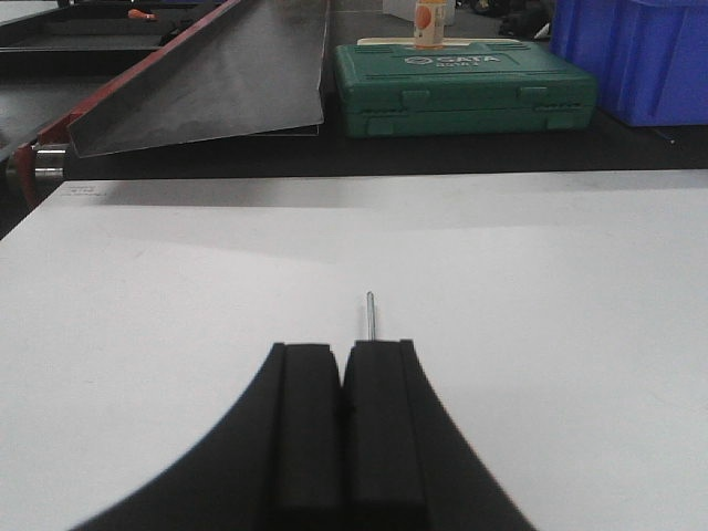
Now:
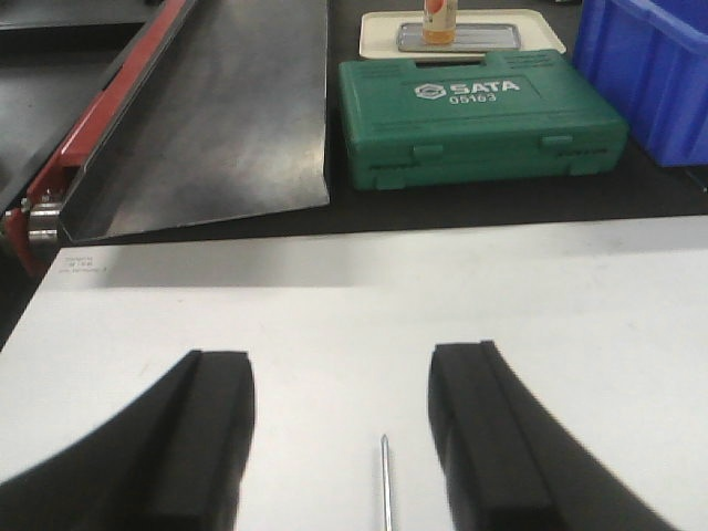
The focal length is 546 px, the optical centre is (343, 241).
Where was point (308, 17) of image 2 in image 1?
[308, 36]
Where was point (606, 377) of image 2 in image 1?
[584, 265]
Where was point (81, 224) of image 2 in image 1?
[89, 146]
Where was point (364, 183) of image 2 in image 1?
[356, 128]
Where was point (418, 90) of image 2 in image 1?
[408, 59]
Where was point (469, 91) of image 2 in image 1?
[454, 60]
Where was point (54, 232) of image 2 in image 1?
[59, 169]
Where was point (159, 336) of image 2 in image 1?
[155, 235]
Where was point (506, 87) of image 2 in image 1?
[487, 59]
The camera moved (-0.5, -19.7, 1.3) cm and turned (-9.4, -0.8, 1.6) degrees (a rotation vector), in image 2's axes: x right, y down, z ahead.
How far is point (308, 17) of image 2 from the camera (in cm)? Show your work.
Match in image 1: (308, 36)
Lens distortion: small
Corrected for the turn = (308, 36) rotated by (9.4, 0.8, -1.6) degrees = (306, -73)
Parallax in y = -73 − 17 = -90 px
Pixels from centre = -73 − 241 = -314 px
Depth = (focal length × move down − pixels from centre × move ahead) / parallax = (546 × (-19.7) − (-314) × 1.3) / (-90) = (-10756.2 − (-408.2)) / (-90) = -10348 / (-90) = 115.0 cm
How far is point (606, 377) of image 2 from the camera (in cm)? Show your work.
Match in image 1: (584, 265)
Lens distortion: small
Corrected for the turn = (584, 265) rotated by (9.4, 0.8, -1.6) degrees = (594, 168)
Parallax in y = 168 − 377 = -209 px
Pixels from centre = 168 − 241 = -73 px
Depth = (focal length × move down − pixels from centre × move ahead) / parallax = (546 × (-19.7) − (-73) × 1.3) / (-209) = (-10756.2 − (-94.9)) / (-209) = -10661.3 / (-209) = 51.0 cm
